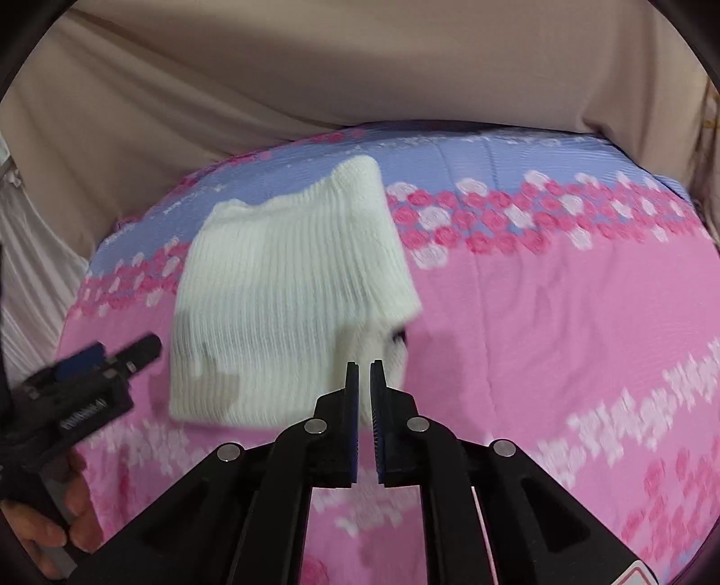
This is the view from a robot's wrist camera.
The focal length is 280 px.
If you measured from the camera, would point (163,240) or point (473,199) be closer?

point (473,199)

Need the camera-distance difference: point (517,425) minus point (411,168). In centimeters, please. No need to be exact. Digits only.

-17

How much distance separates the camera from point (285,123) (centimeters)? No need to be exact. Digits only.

44

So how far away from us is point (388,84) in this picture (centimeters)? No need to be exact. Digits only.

32

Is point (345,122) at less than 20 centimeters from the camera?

no

